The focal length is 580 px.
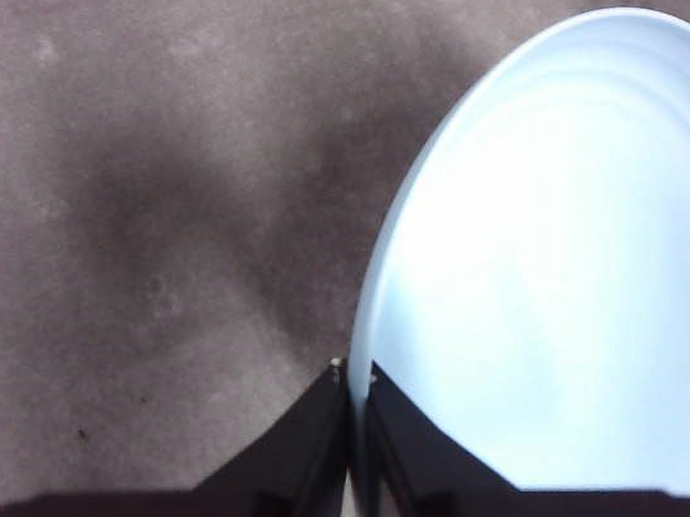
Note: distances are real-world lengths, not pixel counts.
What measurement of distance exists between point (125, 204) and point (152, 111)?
0.055 meters

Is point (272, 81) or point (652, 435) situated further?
point (272, 81)

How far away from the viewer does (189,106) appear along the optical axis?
1.055ft

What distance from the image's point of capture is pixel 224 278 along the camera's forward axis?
0.297m

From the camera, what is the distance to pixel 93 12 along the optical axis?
327 millimetres

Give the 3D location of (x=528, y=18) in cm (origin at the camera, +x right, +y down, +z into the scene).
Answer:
(12.1, -15.9, 38.5)

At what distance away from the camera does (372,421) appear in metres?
0.102

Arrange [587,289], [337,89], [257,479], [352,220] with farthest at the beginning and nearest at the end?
1. [337,89]
2. [352,220]
3. [587,289]
4. [257,479]

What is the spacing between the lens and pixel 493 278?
0.169 m

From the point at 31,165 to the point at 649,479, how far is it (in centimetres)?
30.5

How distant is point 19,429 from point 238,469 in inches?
8.83

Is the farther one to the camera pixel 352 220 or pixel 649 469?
pixel 352 220

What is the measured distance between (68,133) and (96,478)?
172 mm

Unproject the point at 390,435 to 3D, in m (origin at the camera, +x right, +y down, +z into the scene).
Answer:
(0.007, 0.029, 0.094)

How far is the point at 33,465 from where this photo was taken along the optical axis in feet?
0.851

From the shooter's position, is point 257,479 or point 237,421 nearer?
point 257,479

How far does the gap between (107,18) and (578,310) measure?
293 millimetres

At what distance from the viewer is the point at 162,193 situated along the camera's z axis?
0.305 meters

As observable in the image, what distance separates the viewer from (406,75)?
353 millimetres

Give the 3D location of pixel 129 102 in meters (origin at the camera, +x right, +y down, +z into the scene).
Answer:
(-0.116, -0.084, 0.316)

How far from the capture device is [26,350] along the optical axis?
27.2 cm

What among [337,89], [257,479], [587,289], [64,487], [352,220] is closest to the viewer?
[257,479]

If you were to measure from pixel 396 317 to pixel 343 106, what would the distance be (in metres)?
0.215
